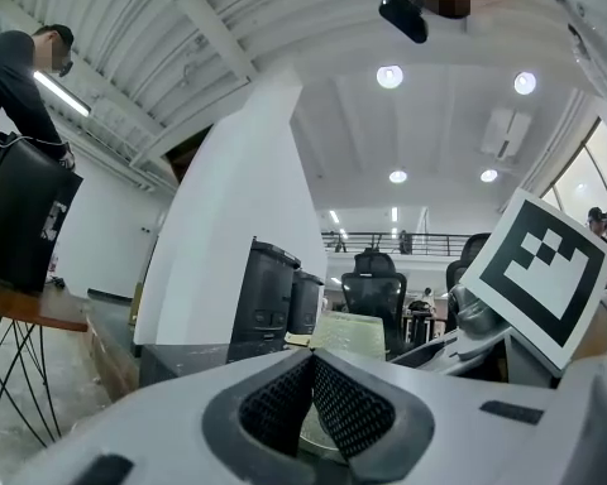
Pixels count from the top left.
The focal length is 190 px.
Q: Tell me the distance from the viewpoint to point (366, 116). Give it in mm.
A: 4151 mm, roughly.
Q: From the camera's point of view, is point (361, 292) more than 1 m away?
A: Yes
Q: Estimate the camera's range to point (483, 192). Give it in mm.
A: I'd estimate 5052 mm.
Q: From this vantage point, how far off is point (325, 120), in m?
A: Approximately 4.460 m.
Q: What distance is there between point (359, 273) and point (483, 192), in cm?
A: Looks like 717.8 cm.
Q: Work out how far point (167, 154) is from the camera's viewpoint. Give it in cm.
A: The camera is 257.9 cm from point (167, 154).
